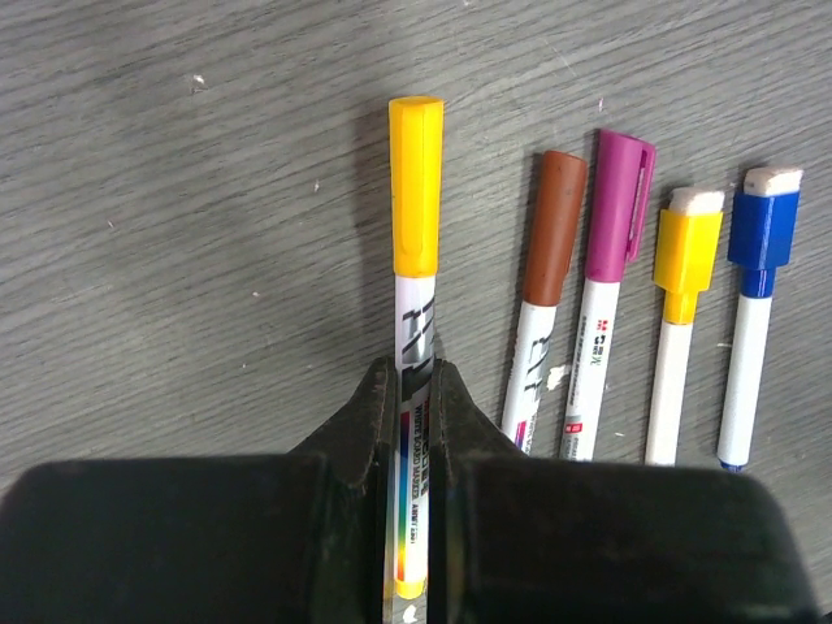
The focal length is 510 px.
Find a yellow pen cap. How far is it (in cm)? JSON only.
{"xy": [417, 117], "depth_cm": 11.2}
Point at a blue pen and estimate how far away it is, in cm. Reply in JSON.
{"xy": [763, 217], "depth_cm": 14.9}
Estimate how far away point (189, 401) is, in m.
0.142
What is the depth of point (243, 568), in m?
0.031
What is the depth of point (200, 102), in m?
0.118
